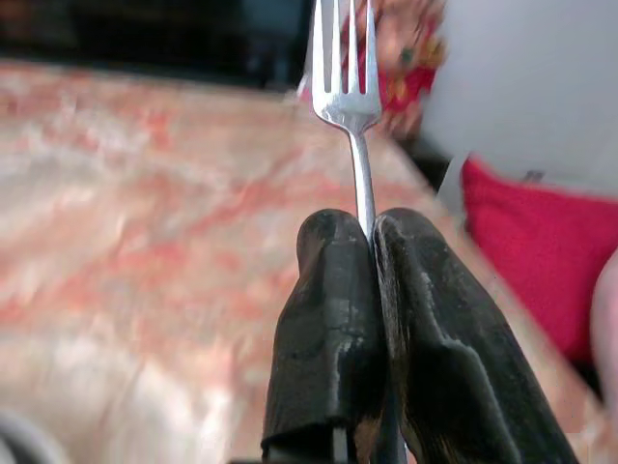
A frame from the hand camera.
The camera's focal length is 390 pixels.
Query: Is the distance from the camera to the fork at [352, 106] greater than the distance to the point at [242, 299]?
Result: No.
Query: Could you estimate how far the point at [407, 202] is from the camera? Report lengths in millimeters. Just the number.
Result: 498
Query: What is the depth value of the point at [70, 101]? Report lengths in millimeters. Just the number.
Result: 596
